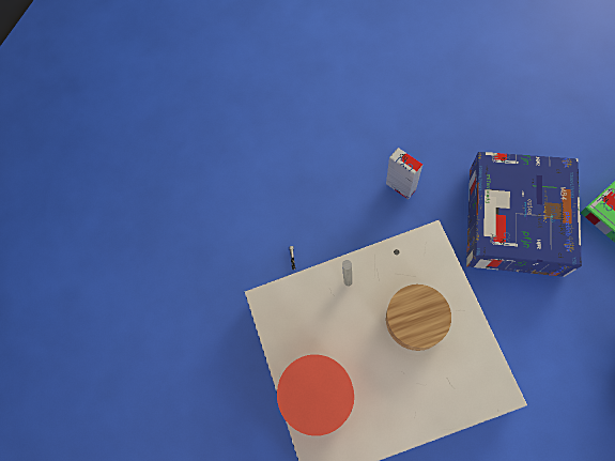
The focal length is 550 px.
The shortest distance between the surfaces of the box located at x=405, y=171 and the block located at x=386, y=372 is 0.032 m.
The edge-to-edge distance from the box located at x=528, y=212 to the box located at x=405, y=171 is 0.041 m.
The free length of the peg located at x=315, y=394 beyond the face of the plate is 0.053 m.
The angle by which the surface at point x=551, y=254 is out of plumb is 90 deg.
